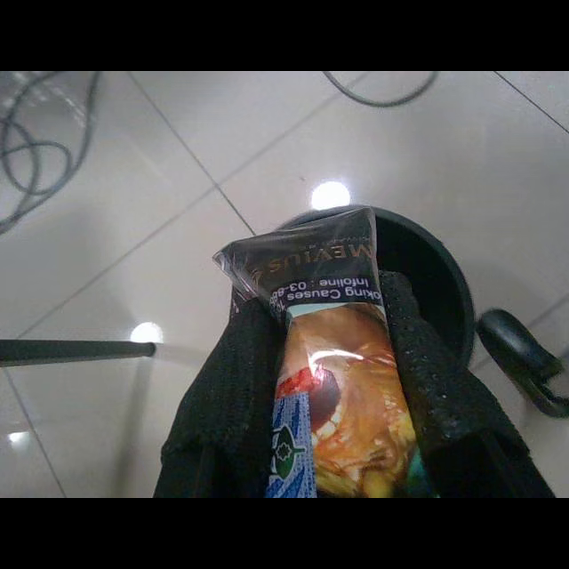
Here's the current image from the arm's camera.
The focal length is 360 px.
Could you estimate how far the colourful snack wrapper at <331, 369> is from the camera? ~0.068 m
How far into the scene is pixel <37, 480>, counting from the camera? ~0.635 m
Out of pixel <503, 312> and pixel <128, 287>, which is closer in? pixel <503, 312>
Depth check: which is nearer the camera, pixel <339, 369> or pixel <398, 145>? pixel <339, 369>
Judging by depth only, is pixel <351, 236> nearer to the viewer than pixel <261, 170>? yep
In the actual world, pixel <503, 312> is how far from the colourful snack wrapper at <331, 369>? ~0.597 m
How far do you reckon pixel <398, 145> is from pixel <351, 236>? ~0.649 m
